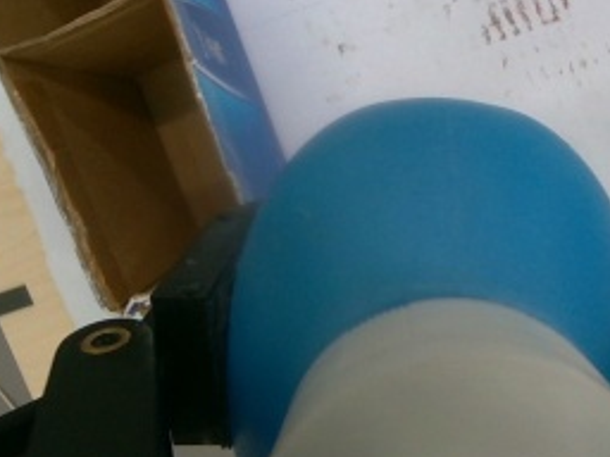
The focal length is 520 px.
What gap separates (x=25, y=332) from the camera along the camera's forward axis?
1.699 ft

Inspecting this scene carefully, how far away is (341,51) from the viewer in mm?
409

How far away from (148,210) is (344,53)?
0.633 ft

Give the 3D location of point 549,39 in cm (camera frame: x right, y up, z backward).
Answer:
(19.4, 15.0, -38.7)

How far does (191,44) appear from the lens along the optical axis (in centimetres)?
27.4

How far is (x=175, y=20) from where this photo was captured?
0.866ft

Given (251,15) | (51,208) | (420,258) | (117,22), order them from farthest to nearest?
(51,208) → (251,15) → (117,22) → (420,258)

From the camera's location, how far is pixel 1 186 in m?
0.493

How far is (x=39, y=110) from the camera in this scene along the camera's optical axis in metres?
0.298

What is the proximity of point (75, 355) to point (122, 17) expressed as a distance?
10.33 inches

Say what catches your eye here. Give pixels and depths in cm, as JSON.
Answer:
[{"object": "box", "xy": [108, 120], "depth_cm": 36.9}, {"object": "bottle", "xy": [434, 253], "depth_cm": 6.7}]

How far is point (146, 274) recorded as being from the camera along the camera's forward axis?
34.4 cm

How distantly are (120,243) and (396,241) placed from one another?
289 mm

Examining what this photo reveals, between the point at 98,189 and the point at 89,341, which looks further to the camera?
the point at 98,189

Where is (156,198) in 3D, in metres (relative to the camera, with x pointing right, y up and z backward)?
(-0.110, 0.023, -0.397)

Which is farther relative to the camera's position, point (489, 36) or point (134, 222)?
point (489, 36)

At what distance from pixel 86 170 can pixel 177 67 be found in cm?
14.2

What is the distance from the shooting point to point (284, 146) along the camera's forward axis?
1.406 ft
